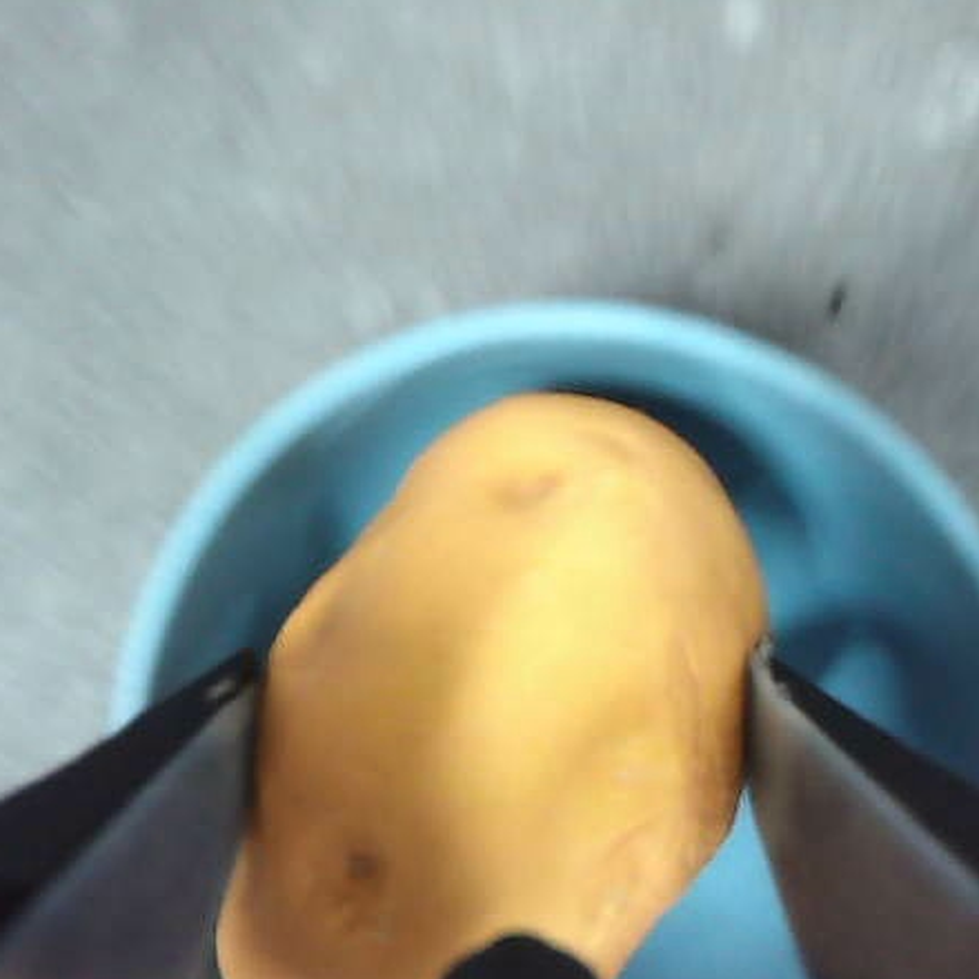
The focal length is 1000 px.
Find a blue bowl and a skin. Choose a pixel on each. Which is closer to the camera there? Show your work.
Blue bowl: at (897, 608), depth ≈ 14.9 cm
Skin: at (501, 719), depth ≈ 10.1 cm
Compare the depths: 10.1 < 14.9
Closer to the camera: skin
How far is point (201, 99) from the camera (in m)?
0.20
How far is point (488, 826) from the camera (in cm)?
9.8
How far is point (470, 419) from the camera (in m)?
0.13
